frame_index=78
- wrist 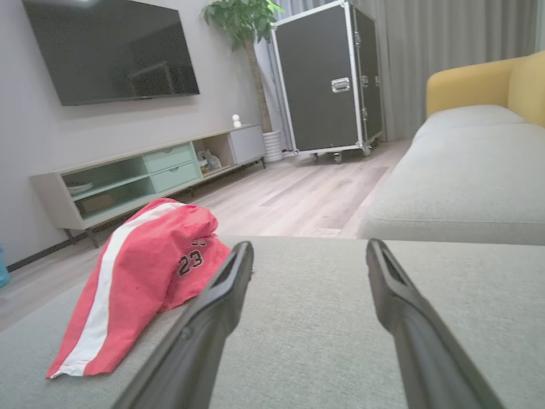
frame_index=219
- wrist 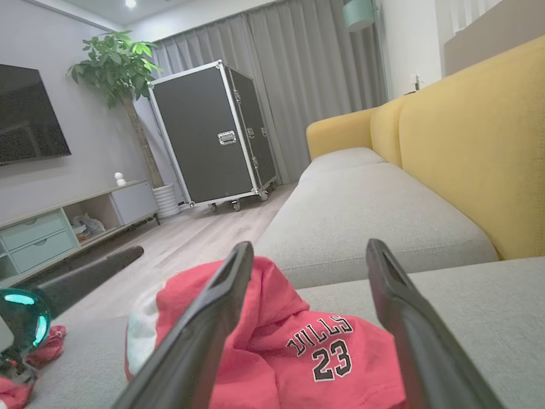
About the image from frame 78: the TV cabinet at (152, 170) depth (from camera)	2.17 m
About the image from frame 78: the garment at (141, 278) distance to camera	0.35 m
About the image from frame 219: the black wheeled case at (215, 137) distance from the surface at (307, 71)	1.51 m
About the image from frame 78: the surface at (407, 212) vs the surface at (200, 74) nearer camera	the surface at (407, 212)
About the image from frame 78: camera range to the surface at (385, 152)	2.75 m
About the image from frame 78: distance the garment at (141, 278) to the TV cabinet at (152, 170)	1.98 m
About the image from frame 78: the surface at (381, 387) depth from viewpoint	0.19 m
